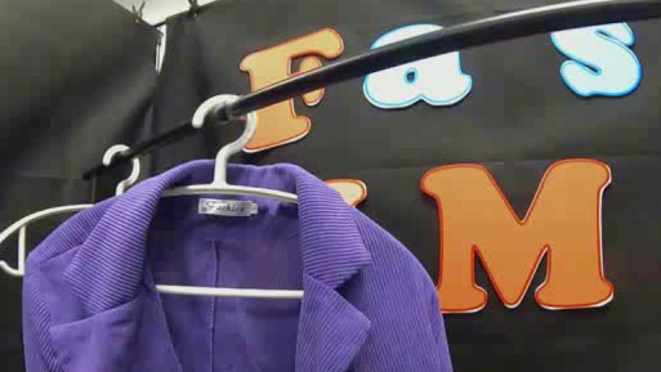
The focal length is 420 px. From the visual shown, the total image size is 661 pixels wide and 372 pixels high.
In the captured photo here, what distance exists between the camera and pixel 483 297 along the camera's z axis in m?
0.714

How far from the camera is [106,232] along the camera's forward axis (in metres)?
0.307

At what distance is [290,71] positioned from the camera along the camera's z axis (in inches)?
40.76

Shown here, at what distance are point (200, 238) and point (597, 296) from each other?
0.684 meters

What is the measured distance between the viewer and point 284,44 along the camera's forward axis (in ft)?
3.511

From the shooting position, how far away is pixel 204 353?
36.2cm

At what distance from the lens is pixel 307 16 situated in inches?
41.99

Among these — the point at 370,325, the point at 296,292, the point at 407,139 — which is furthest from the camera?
the point at 407,139

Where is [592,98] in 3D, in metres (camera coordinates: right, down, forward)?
(0.529, -0.218, 0.709)

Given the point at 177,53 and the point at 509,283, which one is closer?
the point at 509,283

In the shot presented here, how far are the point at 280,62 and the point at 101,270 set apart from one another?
0.887 m

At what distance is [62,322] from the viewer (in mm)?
286

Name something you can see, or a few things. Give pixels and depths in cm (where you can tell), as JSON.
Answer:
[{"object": "black rail", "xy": [514, 25], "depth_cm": 22.5}, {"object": "white hanger", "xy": [224, 188]}, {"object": "purple jacket", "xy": [258, 366], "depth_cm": 36.7}]

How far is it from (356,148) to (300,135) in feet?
0.501

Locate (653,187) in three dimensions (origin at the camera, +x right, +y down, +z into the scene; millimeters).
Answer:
(618, -13, 617)

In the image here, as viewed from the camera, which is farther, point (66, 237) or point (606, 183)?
point (606, 183)

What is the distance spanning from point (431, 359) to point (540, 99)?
0.671 metres

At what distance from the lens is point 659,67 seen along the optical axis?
65.6 centimetres
